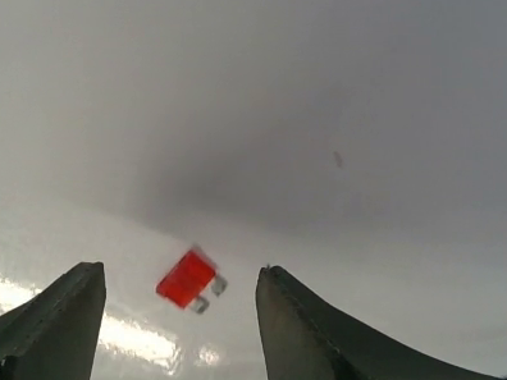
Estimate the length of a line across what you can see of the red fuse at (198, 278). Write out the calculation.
True span ≈ 2.0 cm
Endpoints: (174, 304), (213, 263)
Span in the image = √((213 − 174)² + (304 − 263)²) = 57 px
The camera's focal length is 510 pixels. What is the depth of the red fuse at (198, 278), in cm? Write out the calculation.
Depth = focal length × true span / span in the image = 510 × 2.0 / 57 = 17.9 cm
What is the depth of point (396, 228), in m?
0.17
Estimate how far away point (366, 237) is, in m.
0.17
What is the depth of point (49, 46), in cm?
15.2
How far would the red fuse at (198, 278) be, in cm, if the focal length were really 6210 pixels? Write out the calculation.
Depth = focal length × true span / span in the image = 6210 × 2.0 / 57 = 217.9 cm
